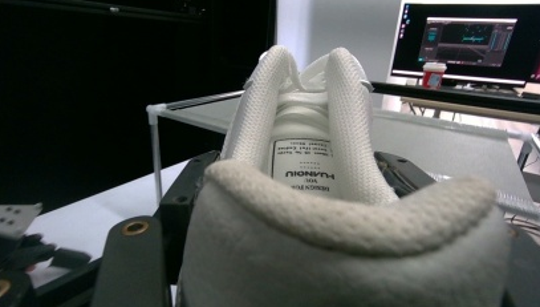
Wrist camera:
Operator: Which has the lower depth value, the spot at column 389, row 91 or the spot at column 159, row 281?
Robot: spot at column 159, row 281
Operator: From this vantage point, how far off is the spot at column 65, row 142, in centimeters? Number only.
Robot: 110.3
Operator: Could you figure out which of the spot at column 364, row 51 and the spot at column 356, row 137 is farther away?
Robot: spot at column 364, row 51
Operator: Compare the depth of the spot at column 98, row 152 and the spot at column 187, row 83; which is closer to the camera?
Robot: spot at column 98, row 152
